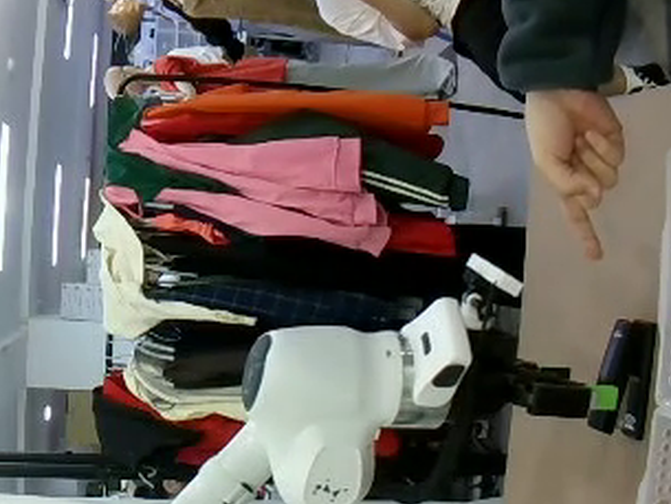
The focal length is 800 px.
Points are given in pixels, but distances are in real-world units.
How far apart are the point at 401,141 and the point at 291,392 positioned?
141.5 cm

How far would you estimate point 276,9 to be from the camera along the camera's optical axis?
2.65 meters

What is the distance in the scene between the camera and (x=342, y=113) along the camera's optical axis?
1942mm

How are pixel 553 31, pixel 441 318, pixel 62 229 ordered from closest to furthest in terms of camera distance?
pixel 553 31 < pixel 441 318 < pixel 62 229

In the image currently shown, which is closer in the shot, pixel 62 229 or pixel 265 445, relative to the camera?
pixel 265 445

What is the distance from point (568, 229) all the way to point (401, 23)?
4.225ft

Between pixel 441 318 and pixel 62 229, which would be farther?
pixel 62 229

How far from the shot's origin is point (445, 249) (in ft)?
6.75

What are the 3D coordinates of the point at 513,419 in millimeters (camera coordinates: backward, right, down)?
(-1067, 249, 223)

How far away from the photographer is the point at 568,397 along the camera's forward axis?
698 millimetres

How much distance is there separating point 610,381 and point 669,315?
138 mm

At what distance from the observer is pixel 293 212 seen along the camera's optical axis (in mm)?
1871

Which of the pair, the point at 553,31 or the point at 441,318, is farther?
the point at 441,318

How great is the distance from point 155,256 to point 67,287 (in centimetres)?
354.0

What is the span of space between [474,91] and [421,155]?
138.8 cm

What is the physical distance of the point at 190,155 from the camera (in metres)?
1.80

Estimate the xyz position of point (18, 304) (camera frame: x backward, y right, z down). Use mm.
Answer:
(-4659, -1951, 303)

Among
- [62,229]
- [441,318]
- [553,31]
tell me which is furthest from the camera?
[62,229]

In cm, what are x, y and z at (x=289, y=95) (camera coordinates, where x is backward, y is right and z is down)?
(-190.7, -10.4, -37.8)

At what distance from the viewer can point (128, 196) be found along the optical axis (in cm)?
188.1

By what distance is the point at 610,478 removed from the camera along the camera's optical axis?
813 millimetres

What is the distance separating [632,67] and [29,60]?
3.98m

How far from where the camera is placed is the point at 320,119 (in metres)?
1.91
